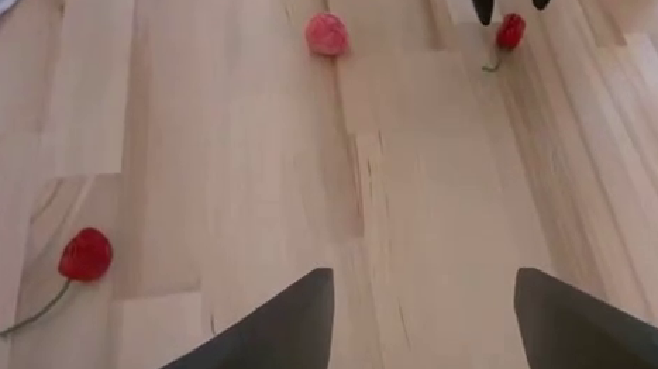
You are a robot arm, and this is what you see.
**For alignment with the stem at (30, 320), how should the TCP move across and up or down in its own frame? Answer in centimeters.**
left by 19.7 cm; down by 8.4 cm

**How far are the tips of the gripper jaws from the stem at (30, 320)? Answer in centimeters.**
23.8 cm

